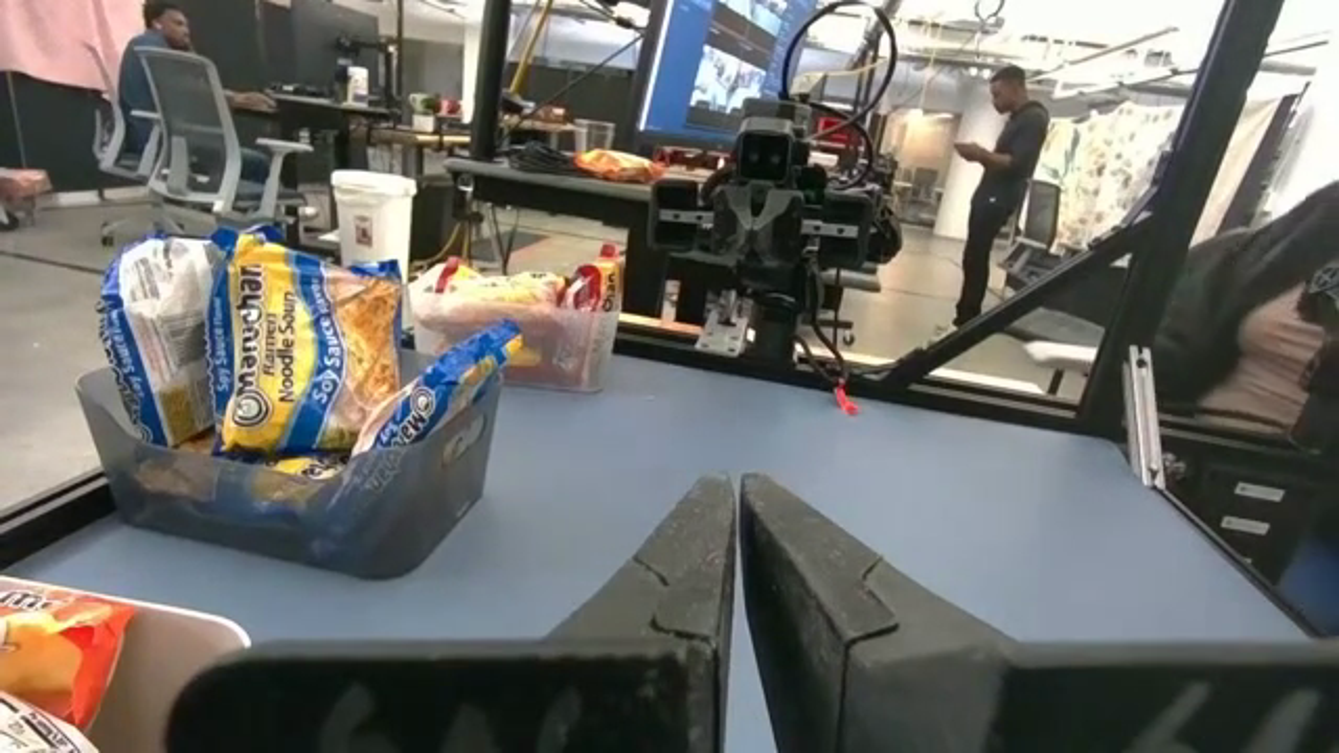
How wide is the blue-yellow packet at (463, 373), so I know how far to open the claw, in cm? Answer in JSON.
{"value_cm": 2.7}
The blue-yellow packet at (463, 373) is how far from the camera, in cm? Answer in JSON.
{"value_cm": 34.9}
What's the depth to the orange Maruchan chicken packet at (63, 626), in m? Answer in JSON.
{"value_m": 0.200}
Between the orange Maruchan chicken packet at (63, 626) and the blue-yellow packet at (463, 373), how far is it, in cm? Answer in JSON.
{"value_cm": 18.3}
